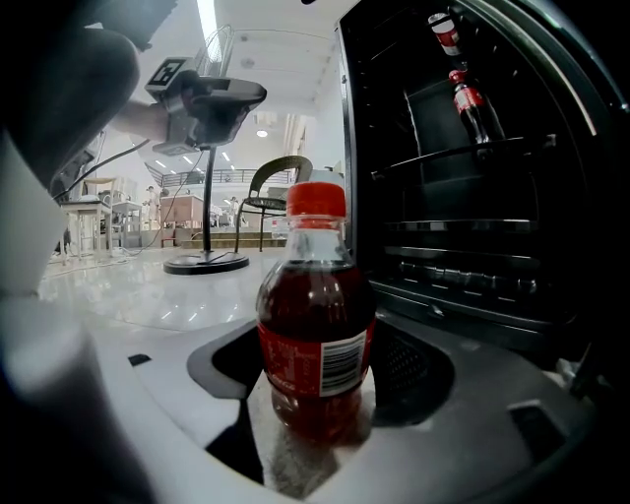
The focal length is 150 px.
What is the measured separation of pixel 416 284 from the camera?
0.22m

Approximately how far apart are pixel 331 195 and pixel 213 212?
5253 millimetres

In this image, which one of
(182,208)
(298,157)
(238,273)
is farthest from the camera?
(182,208)

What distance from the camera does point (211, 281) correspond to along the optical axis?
0.43 meters

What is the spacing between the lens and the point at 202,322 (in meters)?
0.21

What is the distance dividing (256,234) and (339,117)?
80.89 inches

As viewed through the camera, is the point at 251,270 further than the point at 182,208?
No

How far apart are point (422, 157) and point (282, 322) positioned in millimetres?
291

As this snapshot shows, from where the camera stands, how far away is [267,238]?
207.9cm

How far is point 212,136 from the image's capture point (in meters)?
0.17

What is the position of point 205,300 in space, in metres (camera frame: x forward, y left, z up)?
(0.296, 0.273, -0.126)

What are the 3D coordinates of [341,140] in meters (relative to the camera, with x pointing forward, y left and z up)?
(1.585, -0.284, 1.349)

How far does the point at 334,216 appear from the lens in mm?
86

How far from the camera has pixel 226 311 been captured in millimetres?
263

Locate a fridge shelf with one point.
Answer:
(453, 153)

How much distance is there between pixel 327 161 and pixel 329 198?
2374 mm

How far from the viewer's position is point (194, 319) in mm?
217

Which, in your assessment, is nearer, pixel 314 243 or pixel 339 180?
pixel 314 243
